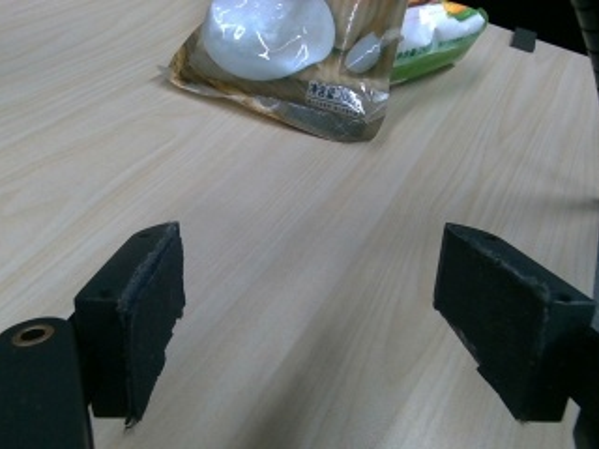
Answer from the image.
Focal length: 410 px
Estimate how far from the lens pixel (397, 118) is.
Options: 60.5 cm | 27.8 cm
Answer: 27.8 cm
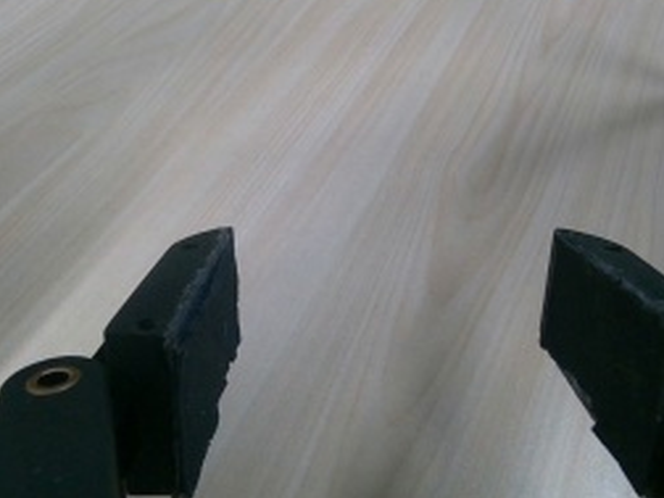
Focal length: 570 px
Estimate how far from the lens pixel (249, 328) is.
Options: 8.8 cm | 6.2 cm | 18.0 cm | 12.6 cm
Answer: 18.0 cm
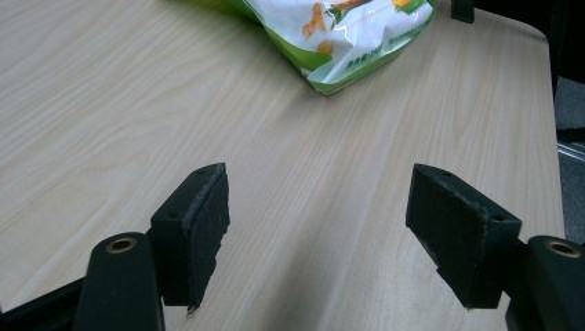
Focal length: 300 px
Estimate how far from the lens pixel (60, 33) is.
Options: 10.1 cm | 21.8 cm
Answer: 21.8 cm
